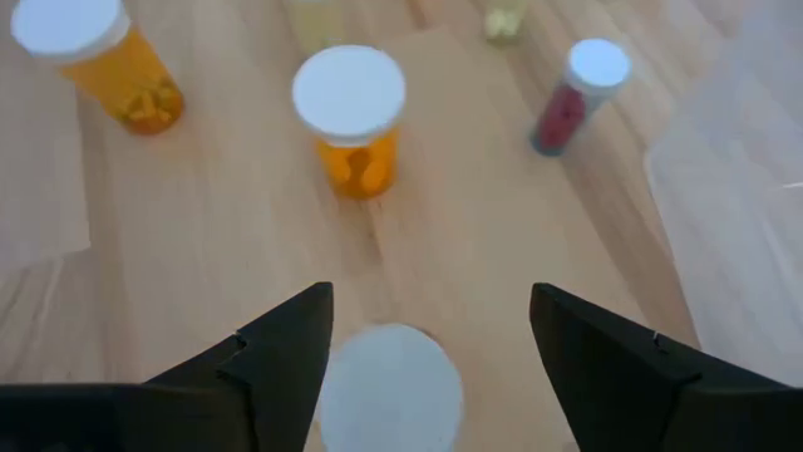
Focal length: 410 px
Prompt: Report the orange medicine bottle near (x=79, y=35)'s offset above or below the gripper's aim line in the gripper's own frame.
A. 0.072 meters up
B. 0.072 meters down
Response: A

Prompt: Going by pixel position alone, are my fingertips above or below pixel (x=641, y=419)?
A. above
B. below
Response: A

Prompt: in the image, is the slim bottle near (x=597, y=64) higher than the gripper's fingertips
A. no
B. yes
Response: B

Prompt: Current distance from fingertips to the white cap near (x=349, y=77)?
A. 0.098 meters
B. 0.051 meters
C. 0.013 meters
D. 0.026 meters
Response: A

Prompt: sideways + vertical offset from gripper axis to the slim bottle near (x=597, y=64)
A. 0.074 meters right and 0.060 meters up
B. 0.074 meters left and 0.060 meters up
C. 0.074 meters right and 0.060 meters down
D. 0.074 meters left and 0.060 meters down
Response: A

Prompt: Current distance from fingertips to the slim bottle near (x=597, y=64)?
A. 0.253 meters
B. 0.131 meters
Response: B

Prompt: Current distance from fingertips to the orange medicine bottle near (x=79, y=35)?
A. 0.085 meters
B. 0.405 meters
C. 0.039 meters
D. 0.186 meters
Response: D

